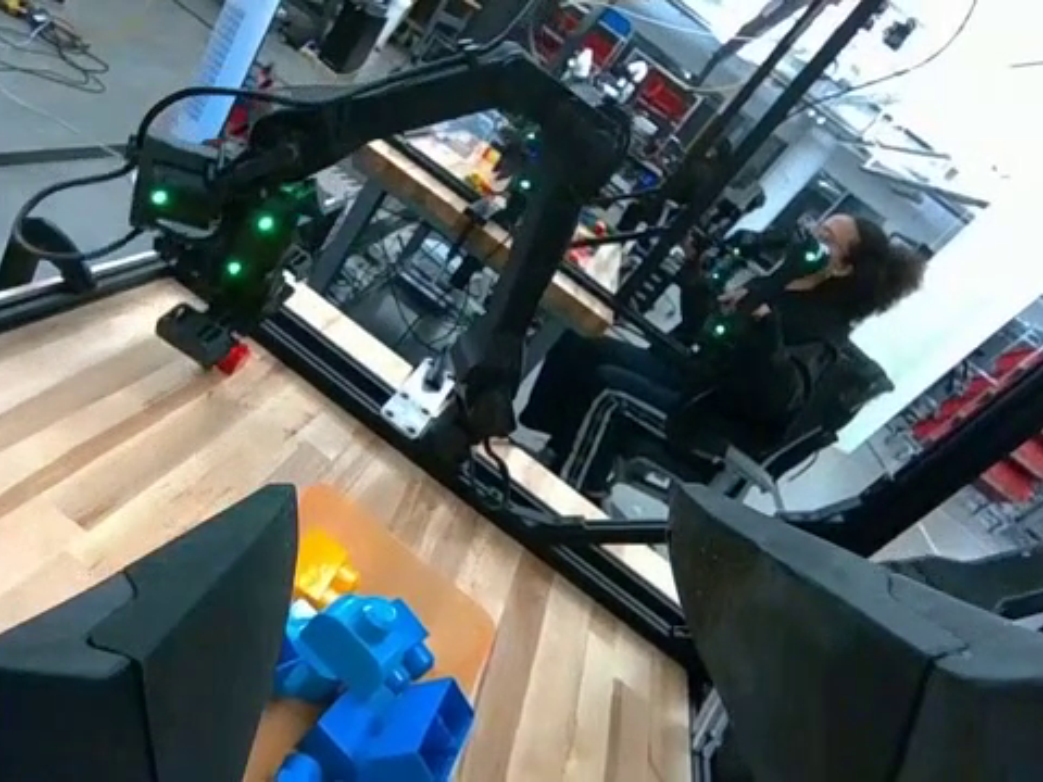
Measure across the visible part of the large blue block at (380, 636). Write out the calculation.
Physical size ≈ 7.6 cm
Opposite edges: (329, 677), (411, 612)
Apparent size = √((411 − 329)² + (677 − 612)²) = 105 px
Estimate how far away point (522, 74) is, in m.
0.54
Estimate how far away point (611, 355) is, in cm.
214.4
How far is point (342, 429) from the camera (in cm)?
76.0
